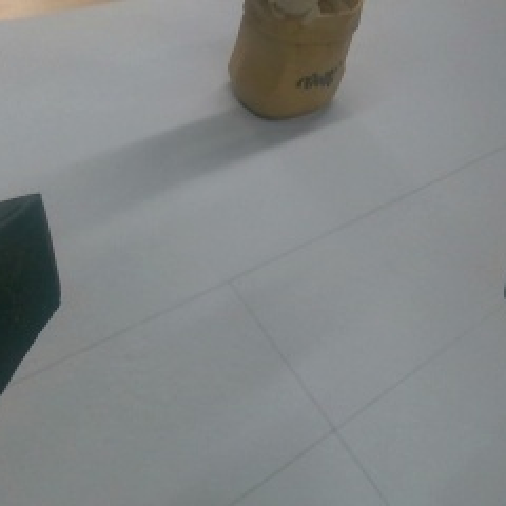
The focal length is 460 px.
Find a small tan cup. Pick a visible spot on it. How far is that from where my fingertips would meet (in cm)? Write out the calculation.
Where the fingertips would meet: at (273, 233), depth: about 10.8 cm
Small tan cup: at (287, 57), depth: about 29.7 cm
Ahead = object depth - fingertip depth = 29.7 - 10.8 = 18.9 cm
Right of the fingertips: about 1.8 cm
Down from the fingertips: about -12.2 cm
Straight-line distance = sqrt(ahead^2 + right^2 + down^2) = sqrt(18.9^2 + 1.8^2 + (-12.2)^2) = 22.6 cm
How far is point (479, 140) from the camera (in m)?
0.359
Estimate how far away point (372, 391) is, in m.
0.225
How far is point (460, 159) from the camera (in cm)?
34.2
